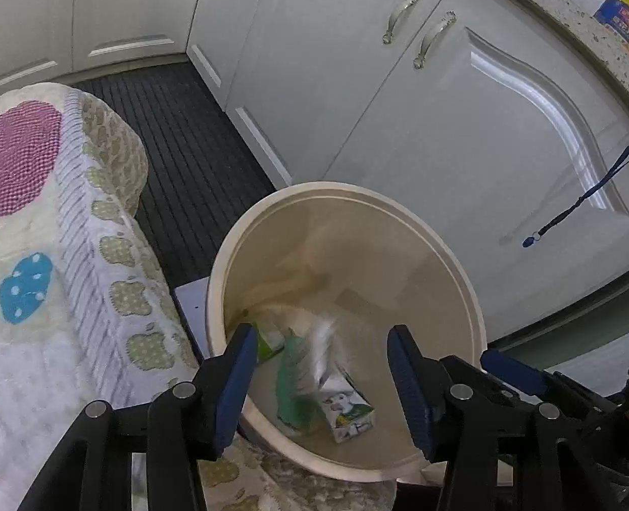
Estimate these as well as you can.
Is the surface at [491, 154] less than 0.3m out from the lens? Nope
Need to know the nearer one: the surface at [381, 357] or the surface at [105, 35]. The surface at [381, 357]
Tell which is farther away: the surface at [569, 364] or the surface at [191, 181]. The surface at [191, 181]
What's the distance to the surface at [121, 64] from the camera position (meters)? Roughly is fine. 0.85m
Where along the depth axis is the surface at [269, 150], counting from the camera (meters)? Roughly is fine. 0.76m
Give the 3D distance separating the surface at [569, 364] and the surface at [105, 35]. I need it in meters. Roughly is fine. 1.46m
